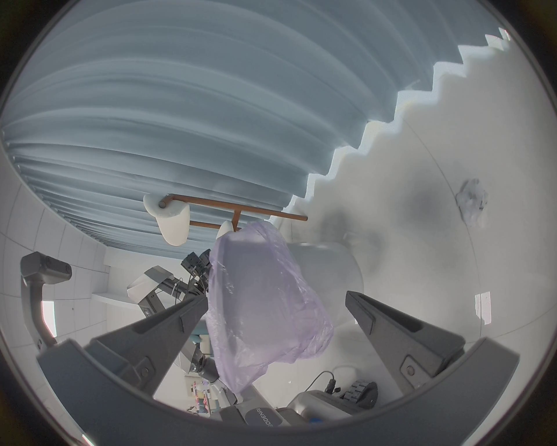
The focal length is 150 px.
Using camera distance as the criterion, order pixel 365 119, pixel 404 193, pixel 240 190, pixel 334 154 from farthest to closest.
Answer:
pixel 240 190
pixel 334 154
pixel 365 119
pixel 404 193

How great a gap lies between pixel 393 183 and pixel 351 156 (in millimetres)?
246

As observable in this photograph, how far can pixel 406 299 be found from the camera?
1.042ft

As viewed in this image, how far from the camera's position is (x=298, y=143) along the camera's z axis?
1.895 feet

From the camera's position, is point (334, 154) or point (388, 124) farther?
point (334, 154)

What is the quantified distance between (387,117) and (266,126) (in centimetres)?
45.8

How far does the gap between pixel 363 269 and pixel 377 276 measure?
64 millimetres

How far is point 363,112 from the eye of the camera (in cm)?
44.7

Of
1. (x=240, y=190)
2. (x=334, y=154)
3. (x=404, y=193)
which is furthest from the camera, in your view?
(x=240, y=190)

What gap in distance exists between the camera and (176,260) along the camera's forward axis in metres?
2.604

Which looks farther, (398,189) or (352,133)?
(352,133)

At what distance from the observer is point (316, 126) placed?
516 millimetres

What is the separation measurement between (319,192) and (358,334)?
2.172 feet

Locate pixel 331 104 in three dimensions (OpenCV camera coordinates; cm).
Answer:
(18.2, -39.8, 40.5)

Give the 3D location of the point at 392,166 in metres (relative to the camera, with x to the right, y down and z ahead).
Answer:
(0.392, -0.192, 0.417)

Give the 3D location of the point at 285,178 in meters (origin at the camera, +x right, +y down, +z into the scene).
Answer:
(0.039, -0.224, 0.743)

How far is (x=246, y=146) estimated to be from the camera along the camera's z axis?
60.7 centimetres

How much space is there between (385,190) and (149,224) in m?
1.906

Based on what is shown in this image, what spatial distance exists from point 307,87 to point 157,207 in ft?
2.073

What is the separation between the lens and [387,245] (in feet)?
1.356

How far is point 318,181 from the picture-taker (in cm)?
78.8

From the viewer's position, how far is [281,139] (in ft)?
1.797

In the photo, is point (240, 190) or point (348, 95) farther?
point (240, 190)
